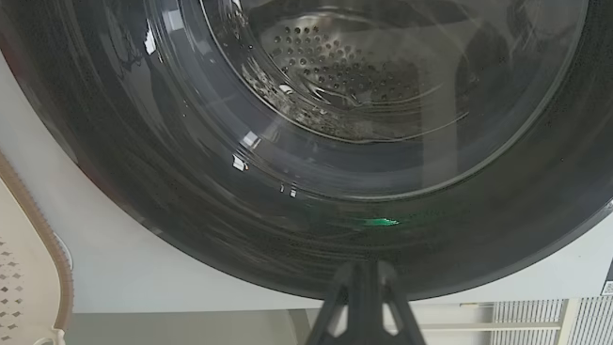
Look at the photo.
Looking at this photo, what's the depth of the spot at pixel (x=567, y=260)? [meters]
around 0.44 metres
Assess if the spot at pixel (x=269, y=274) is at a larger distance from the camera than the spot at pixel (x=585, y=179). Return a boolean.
true
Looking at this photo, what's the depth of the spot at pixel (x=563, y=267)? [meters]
around 0.45 metres
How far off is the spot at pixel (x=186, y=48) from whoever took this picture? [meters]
around 0.40 metres
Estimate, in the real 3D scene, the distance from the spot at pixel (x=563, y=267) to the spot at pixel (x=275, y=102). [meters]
around 0.33 metres
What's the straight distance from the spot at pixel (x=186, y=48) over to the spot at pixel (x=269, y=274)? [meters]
around 0.21 metres
